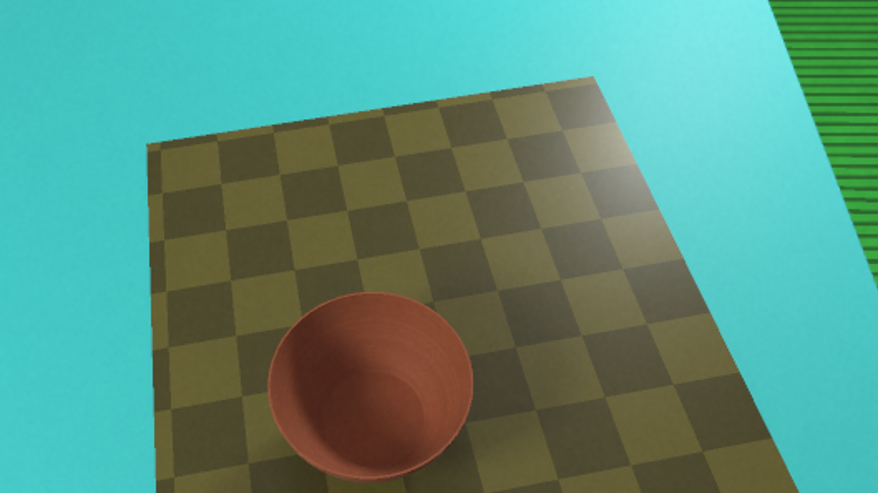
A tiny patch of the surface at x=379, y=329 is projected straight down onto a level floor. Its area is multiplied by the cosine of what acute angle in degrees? About 63 deg
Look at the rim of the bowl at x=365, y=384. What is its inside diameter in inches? About 3.9 in
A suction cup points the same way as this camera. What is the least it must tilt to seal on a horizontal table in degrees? About 36 deg
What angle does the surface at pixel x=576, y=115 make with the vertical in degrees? About 90 deg
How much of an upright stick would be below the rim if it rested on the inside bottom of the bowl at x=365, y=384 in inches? About 1.8 in
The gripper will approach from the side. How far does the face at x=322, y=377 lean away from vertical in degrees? About 35 deg
